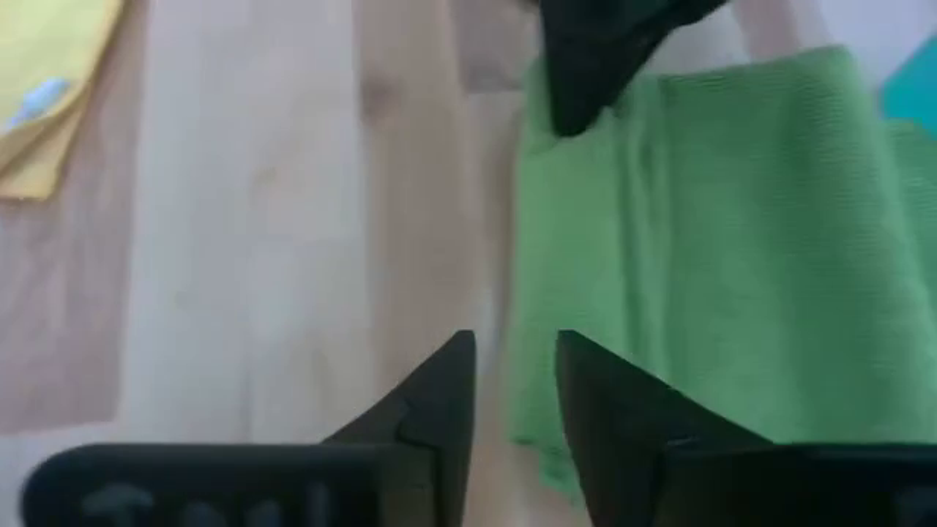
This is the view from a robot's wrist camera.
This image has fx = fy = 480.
(1) Say whether the arm needs to shift left or right to align with the yellow towel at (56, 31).
Solution: left
(2) What translation, sideways and vertical only, points the jaws at the green cloth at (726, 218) (centimeters)?
Solution: right by 9.2cm and up by 0.7cm
(3) on the wrist cam picture how far up or down is the yellow towel from where the fingers aim
[centimeters]
Solution: up by 7.8cm
